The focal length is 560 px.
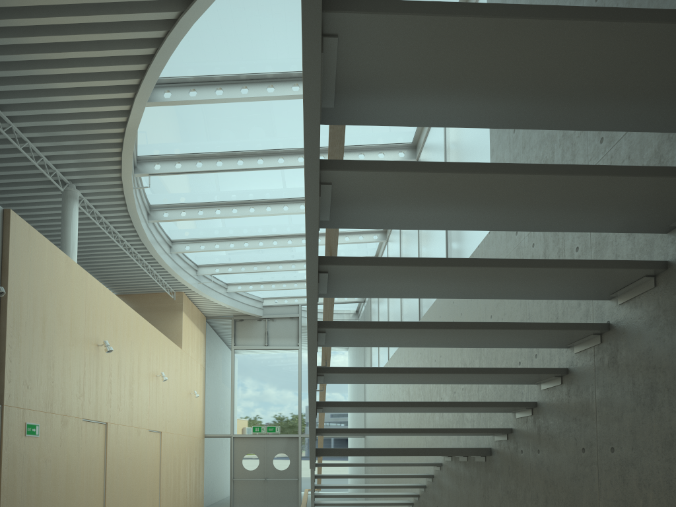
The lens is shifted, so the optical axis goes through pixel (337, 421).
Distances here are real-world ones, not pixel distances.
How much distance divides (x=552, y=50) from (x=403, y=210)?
0.76 metres

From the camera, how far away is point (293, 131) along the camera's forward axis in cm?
776

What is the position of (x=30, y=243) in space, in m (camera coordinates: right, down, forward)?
(-3.45, -1.99, 6.28)

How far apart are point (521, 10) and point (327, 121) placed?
0.67 m

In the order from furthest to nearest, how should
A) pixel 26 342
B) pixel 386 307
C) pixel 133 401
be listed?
pixel 386 307, pixel 133 401, pixel 26 342

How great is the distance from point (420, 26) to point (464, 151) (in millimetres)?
4822

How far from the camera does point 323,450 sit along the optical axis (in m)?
4.76

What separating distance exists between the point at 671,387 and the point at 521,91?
140 cm

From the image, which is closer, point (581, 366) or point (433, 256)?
point (581, 366)

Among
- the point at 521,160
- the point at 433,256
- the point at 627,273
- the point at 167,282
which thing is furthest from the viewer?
the point at 167,282

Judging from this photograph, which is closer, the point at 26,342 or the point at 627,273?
the point at 627,273

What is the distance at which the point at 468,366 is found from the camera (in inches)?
218

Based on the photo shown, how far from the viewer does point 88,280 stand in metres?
7.90

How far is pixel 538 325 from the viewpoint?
114 inches

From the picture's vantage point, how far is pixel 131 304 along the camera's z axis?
13.6m

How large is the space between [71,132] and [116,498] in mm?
5276

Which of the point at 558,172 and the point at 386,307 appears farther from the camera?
the point at 386,307

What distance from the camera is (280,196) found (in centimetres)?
979

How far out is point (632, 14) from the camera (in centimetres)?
145

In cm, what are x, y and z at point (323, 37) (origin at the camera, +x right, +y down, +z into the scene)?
(-4, -102, 149)

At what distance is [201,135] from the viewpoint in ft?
25.2

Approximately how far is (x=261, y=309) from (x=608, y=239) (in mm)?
14473

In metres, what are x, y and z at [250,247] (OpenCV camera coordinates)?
(-1.82, -3.62, 11.66)
